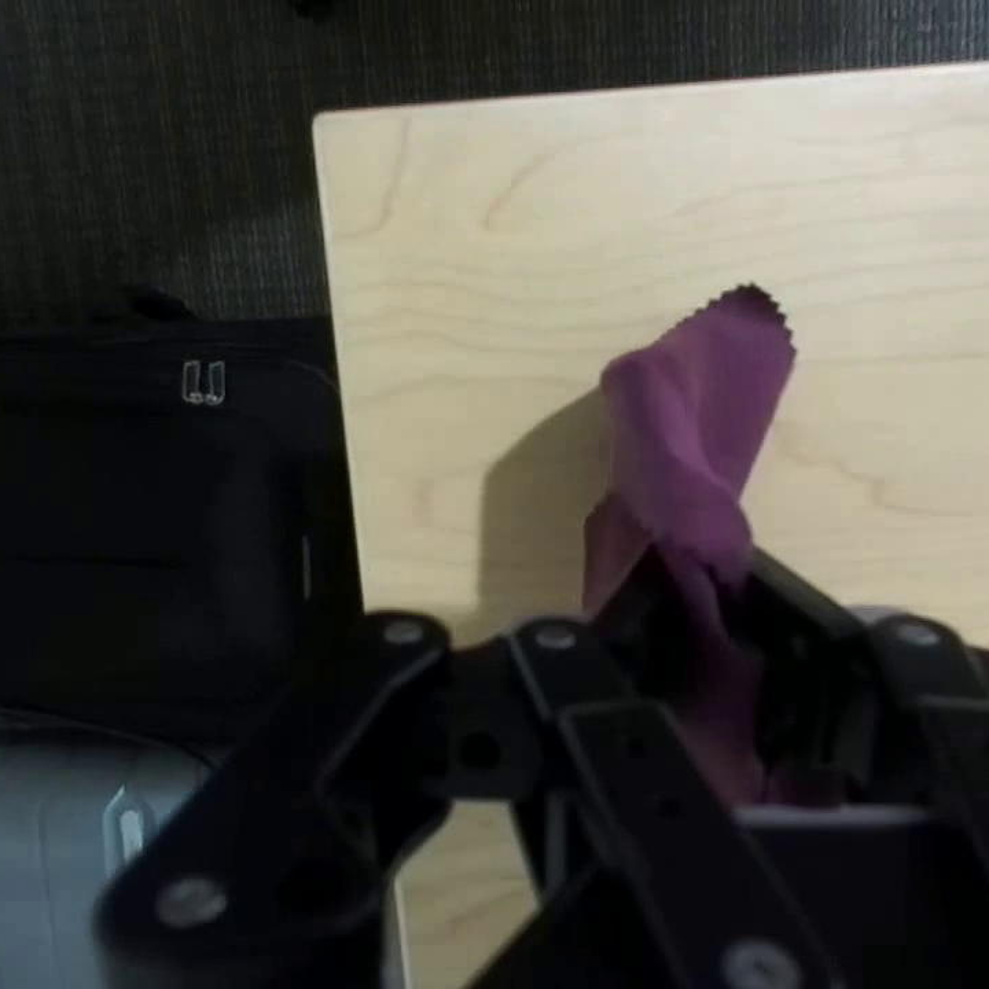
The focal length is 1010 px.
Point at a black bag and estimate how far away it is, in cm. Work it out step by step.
Pixel: (105, 544)
Endpoints: (90, 329), (115, 726)
Size in pixels = √((115 − 90)² + (726 − 329)²) = 398 px
Real size ≈ 33.7 cm
Distance = focal length × real size / size in pixels = 1010 × 33.7 / 398 = 85.5 cm
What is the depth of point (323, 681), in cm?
11.6
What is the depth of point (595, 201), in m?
0.246
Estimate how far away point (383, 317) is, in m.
0.254
